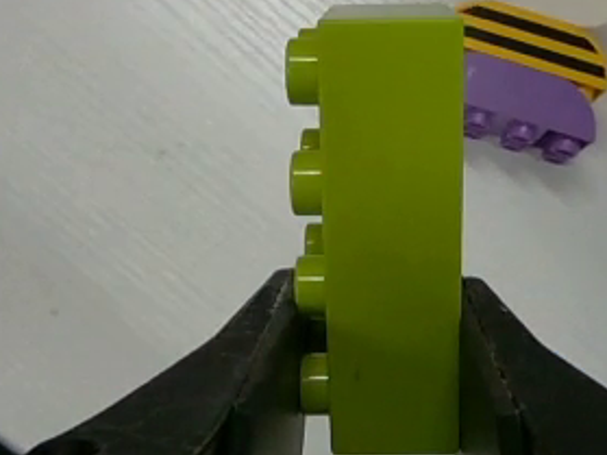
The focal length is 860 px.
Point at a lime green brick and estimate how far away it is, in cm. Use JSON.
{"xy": [377, 170], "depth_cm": 11.5}
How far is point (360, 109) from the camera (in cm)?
11.3
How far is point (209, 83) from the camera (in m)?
0.319
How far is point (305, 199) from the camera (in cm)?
12.1
